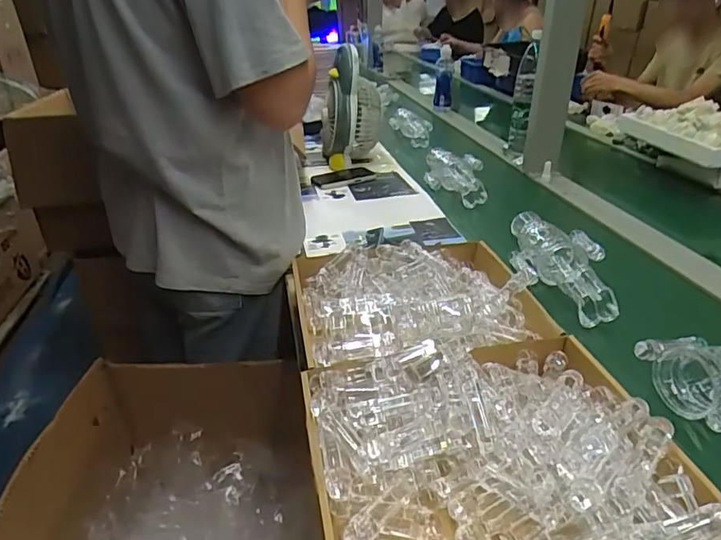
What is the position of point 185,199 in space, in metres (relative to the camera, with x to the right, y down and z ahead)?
(-0.251, -0.101, 0.748)

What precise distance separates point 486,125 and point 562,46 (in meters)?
1.449

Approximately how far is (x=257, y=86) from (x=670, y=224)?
1.220 m

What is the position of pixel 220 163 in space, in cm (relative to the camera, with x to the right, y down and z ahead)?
(-20.1, -15.2, 74.7)

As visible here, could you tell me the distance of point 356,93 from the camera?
1306 mm

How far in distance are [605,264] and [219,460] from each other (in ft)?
2.505

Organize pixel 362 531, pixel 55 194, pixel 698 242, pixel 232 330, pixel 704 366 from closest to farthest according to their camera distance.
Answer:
pixel 362 531, pixel 704 366, pixel 232 330, pixel 55 194, pixel 698 242

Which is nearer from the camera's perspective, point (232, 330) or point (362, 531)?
point (362, 531)

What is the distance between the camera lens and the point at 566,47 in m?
1.181

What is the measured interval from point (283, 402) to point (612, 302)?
53.3 centimetres

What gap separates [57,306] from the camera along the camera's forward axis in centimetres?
223.1

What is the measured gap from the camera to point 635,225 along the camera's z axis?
102.5cm

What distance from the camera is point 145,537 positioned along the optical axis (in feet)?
2.662

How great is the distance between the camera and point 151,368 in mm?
818

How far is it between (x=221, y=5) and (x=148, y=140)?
0.832 feet

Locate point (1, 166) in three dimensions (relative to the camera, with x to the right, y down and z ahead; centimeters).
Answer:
(-136.7, -39.5, 198.4)

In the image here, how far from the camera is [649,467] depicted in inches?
17.39

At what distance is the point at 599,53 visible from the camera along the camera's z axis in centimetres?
211.1

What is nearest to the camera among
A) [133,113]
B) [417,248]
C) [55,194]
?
[133,113]

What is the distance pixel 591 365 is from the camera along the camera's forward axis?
0.586m

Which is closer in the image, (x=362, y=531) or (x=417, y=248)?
(x=362, y=531)

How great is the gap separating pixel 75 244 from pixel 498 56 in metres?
1.879

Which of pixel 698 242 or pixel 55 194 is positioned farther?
pixel 698 242
